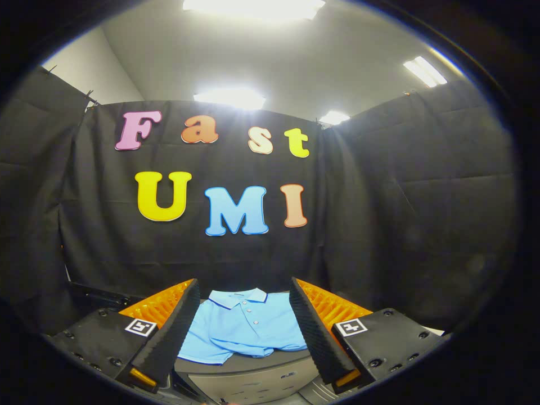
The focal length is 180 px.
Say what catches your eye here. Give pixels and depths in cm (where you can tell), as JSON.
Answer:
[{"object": "light blue polo shirt", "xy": [244, 326], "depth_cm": 29.1}, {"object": "small square marker", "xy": [140, 327], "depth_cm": 5.0}, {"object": "paler grey panel", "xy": [250, 382]}]

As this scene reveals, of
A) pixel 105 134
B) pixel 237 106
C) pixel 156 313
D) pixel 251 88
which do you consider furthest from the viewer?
pixel 251 88

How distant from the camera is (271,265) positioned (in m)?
1.046

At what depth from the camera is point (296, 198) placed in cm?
118.2

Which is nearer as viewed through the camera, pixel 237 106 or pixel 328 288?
pixel 328 288

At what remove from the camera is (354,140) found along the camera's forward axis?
44.10 inches

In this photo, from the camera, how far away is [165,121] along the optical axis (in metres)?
0.933

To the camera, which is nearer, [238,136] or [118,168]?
[118,168]

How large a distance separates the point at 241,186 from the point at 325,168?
0.649 m

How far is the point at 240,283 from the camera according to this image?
963mm

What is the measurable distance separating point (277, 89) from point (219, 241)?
2908 mm

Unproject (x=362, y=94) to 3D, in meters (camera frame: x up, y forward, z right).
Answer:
(2.203, 2.399, 1.719)

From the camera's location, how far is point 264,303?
0.388m

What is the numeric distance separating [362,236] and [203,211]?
36.18 inches

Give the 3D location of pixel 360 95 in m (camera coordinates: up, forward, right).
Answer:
(2.197, 2.465, 1.708)

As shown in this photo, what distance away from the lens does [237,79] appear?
2193mm

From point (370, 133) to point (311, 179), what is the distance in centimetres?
58.0

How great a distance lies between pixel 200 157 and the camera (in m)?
1.007
